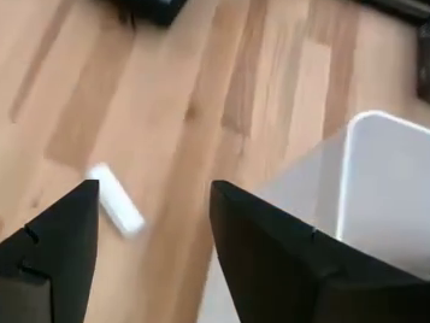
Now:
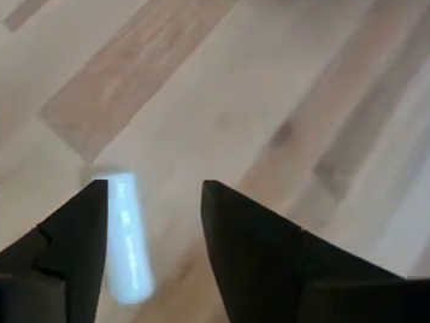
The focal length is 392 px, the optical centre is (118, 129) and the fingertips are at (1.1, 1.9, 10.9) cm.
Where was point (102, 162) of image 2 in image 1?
[90, 166]
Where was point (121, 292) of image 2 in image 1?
[124, 226]
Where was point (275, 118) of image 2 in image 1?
[181, 106]
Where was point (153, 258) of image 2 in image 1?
[140, 208]
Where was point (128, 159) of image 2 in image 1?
[102, 159]
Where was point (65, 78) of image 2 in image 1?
[51, 133]
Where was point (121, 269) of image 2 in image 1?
[121, 217]
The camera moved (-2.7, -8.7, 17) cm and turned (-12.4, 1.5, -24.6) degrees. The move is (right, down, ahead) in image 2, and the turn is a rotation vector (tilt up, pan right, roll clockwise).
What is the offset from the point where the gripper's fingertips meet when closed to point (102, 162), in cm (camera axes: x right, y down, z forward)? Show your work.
Same point in image 1: (90, 166)
Lens distortion: small
With the camera's turn undone = (90, 166) rotated by (12.4, -1.5, 24.6) degrees = (85, 66)
Shift in y = 66 - 162 = -96 px
Pixels from centre = 66 - 129 = -63 px
Depth = (focal length * move down - pixels from centre * move ahead) / shift = (392 * (-8.7) - (-63) * 17) / (-96) = (-3410.4 - (-1071)) / (-96) = -2339.4 / (-96) = 24.4 cm
Right of the camera = (x - centre x) * depth / focal length = (102 - 118) * 24.4 / 392 = -1.0 cm
Down from the camera = (y - centre y) * depth / focal length = (162 - 129) * 24.4 / 392 = 2.1 cm
Offset = (right, down, depth) - fingertips = (-1.0, 2.1, 24.4) - (1.1, 1.9, 10.9) = (-2.1, 0.2, 13.5) cm
Between the fingers? no
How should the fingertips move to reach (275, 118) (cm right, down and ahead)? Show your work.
Same point in image 1: (181, 106)
Lens distortion: small
With the camera's turn undone = (181, 106) rotated by (12.4, -1.5, 24.6) degrees = (195, 49)
Shift in x = 195 - 275 = -80 px
Pixels from centre = 195 - 118 = 77 px
Depth = (focal length * move right - pixels from centre * move ahead) / shift = (392 * (-2.7) - 77 * 17) / (-80) = (-1058.4 - 1309) / (-80) = -2367.4 / (-80) = 29.6 cm
Right of the camera = (x - centre x) * depth / focal length = (275 - 118) * 29.6 / 392 = 11.9 cm
Down from the camera = (y - centre y) * depth / focal length = (118 - 129) * 29.6 / 392 = -0.8 cm
Offset = (right, down, depth) - fingertips = (11.9, -0.8, 29.6) - (1.1, 1.9, 10.9) = (10.8, -2.7, 18.7) cm
Between the fingers? no
